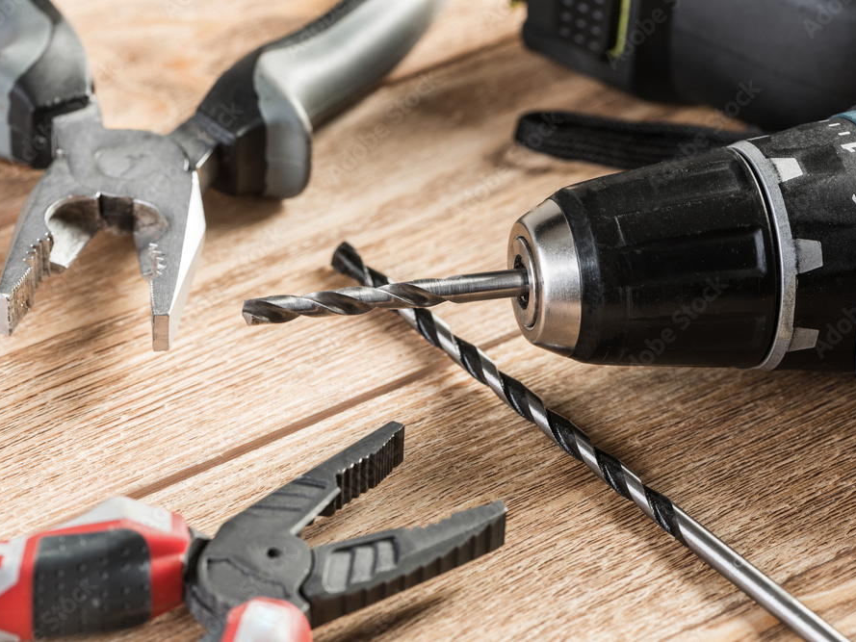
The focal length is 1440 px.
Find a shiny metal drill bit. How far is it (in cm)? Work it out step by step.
Position in the image: (387, 296)
Edges: (243, 312), (526, 281)
Span in the image = √((526 − 243)² + (312 − 281)²) = 285 px
Actual span ≈ 6.3 cm
Depth = focal length × actual span / span in the image = 1440 × 6.3 / 285 = 31.8 cm
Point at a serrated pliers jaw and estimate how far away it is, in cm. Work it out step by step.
Position in the image: (339, 564)
Edges: (189, 578), (504, 506)
Span in the image = √((504 − 189)² + (578 − 506)²) = 323 px
Actual span ≈ 6.3 cm
Depth = focal length × actual span / span in the image = 1440 × 6.3 / 323 = 28.1 cm
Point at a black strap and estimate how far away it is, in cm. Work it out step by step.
Position in the image: (616, 139)
Edges: (514, 135), (759, 135)
Span in the image = 759 − 514 = 245 px
Actual span ≈ 7.0 cm
Depth = focal length × actual span / span in the image = 1440 × 7.0 / 245 = 41.1 cm
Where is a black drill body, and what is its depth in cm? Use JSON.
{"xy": [731, 254], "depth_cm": 30.5}
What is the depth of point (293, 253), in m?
0.382
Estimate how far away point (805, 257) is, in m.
0.307
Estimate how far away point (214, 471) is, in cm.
31.9
